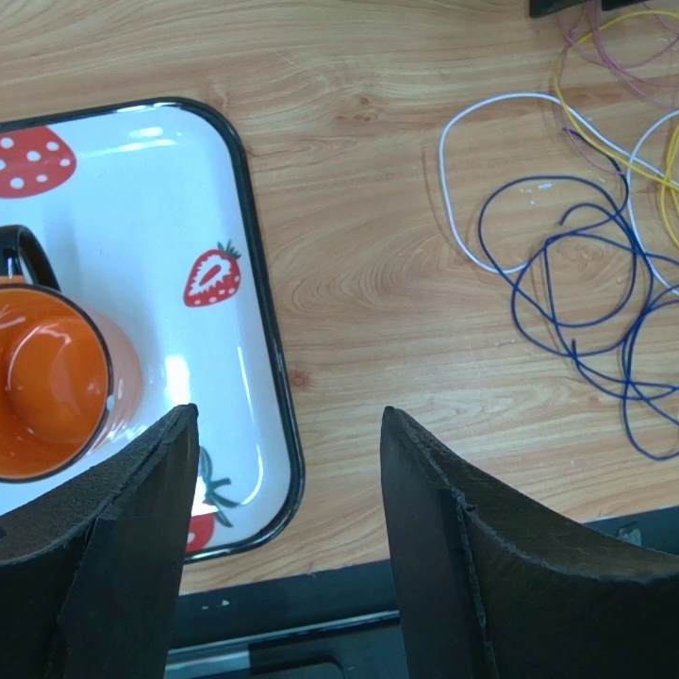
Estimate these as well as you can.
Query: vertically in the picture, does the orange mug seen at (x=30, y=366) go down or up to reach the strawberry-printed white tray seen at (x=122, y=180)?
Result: up
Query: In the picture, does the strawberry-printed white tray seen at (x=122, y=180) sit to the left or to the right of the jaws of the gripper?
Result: left
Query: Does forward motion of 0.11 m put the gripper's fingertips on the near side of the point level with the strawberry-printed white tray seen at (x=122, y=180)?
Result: yes
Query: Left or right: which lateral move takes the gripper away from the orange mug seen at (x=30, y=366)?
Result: right
